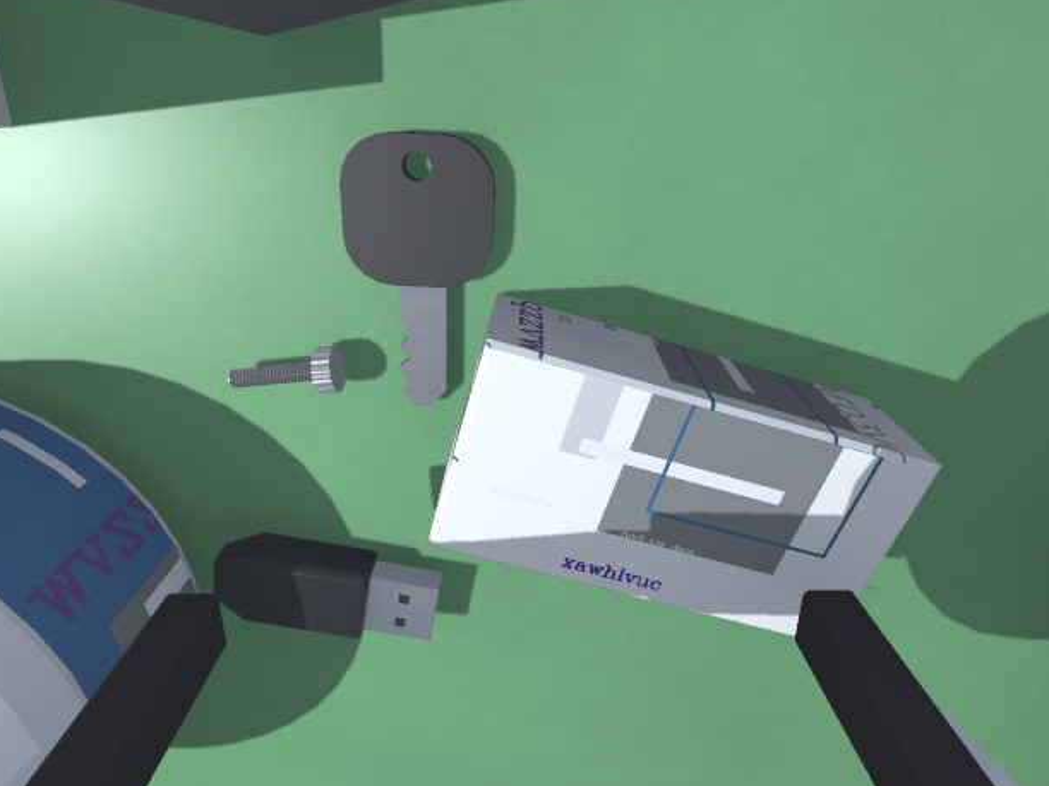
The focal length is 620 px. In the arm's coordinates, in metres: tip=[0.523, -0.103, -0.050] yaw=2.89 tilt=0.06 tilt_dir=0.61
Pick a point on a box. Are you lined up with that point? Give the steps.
Box: pixel (671, 471)
Going straight down, the gripper lands at: (519, 489)
Offset right in the picture: about 0.019 m
Offset up in the picture: about 0.017 m
Picture right, in the arm's axes = (cos(yaw), sin(yaw)) = (cos(2.89), sin(2.89)) = (-0.969, 0.249)
Picture up, in the arm's axes = (-sin(yaw), cos(yaw)) = (-0.249, -0.969)
Move = offset right * picture right + offset up * picture up = 0.019 * (-0.969, 0.249) + 0.017 * (-0.249, -0.969) = (-0.023, -0.012) m
New position = tip + move = (0.523, -0.103) + (-0.023, -0.012) = (0.500, -0.115) m
Length of the move = sqrt((-0.023)^2 + (-0.012)^2) = 0.026 m
Lined up (within 0.02 m)? 0.026 >= 0.02, so no
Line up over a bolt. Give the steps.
Bolt: pixel (321, 370)
Going straight down, the gripper lands at: (519, 489)
Offset right in the picture: about -0.029 m
Offset up in the picture: about 0.025 m
Picture right, in the arm's axes = (cos(yaw), sin(yaw)) = (cos(2.89), sin(2.89)) = (-0.969, 0.249)
Picture up, in the arm's axes = (-sin(yaw), cos(yaw)) = (-0.249, -0.969)
Move = offset right * picture right + offset up * picture up = -0.029 * (-0.969, 0.249) + 0.025 * (-0.249, -0.969) = (0.022, -0.031) m
New position = tip + move = (0.523, -0.103) + (0.022, -0.031) = (0.545, -0.134) m
Length of the move = sqrt(0.022^2 + (-0.031)^2) = 0.038 m
Lined up to begin with (within 0.02 m)? 0.038 >= 0.02, so no
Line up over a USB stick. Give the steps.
USB stick: pixel (324, 588)
Going straight down, the gripper lands at: (519, 489)
Offset right in the picture: about -0.032 m
Offset up in the picture: about -0.015 m
Picture right, in the arm's axes = (cos(yaw), sin(yaw)) = (cos(2.89), sin(2.89)) = (-0.969, 0.249)
Picture up, in the arm's axes = (-sin(yaw), cos(yaw)) = (-0.249, -0.969)
Move = offset right * picture right + offset up * picture up = -0.032 * (-0.969, 0.249) + (-0.015) * (-0.249, -0.969) = (0.035, 0.007) m
New position = tip + move = (0.523, -0.103) + (0.035, 0.007) = (0.558, -0.096) m
Length of the move = sqrt(0.035^2 + 0.007^2) = 0.036 m
Lined up to begin with (within 0.02 m)? 0.036 >= 0.02, so no
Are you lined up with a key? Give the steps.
Key: pixel (419, 235)
Going straight down, the gripper lands at: (519, 489)
Offset right in the picture: about -0.014 m
Offset up in the picture: about 0.044 m
Picture right, in the arm's axes = (cos(yaw), sin(yaw)) = (cos(2.89), sin(2.89)) = (-0.969, 0.249)
Picture up, in the arm's axes = (-sin(yaw), cos(yaw)) = (-0.249, -0.969)
Move = offset right * picture right + offset up * picture up = -0.014 * (-0.969, 0.249) + 0.044 * (-0.249, -0.969) = (0.003, -0.046) m
New position = tip + move = (0.523, -0.103) + (0.003, -0.046) = (0.526, -0.149) m
Length of the move = sqrt(0.003^2 + (-0.046)^2) = 0.046 m
Lined up (within 0.02 m)? 0.046 >= 0.02, so no
